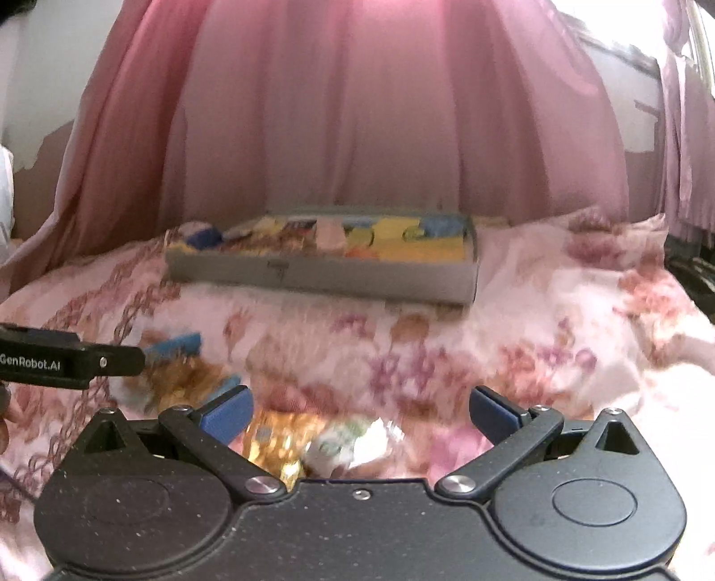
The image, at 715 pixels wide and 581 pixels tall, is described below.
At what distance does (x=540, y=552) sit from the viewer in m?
0.03

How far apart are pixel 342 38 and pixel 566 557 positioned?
2.288 ft

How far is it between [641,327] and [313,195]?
589 millimetres

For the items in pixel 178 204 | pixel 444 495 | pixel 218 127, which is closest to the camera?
pixel 444 495

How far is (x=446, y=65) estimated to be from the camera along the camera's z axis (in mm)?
454

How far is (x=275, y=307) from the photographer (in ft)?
0.99

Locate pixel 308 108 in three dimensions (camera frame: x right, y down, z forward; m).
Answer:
(-0.100, -0.377, 0.548)

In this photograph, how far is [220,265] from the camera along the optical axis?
1.081 feet

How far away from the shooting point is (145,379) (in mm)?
235

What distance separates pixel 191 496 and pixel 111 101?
2.062ft

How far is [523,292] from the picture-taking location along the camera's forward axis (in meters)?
0.32

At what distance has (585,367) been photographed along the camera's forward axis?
23.8cm

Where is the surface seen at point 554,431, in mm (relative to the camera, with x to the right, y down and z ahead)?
(51, 32, 72)

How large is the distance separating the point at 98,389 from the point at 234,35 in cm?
57.9

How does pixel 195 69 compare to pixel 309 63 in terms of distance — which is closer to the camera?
pixel 195 69

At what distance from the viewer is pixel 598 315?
0.27 meters

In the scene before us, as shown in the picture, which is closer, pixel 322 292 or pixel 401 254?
pixel 322 292

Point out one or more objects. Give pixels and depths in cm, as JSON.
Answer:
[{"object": "gold packet", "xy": [277, 440], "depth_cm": 21.7}, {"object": "bedspread", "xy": [559, 322], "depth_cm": 28.0}, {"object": "white-green packet", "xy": [346, 440], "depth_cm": 20.3}]
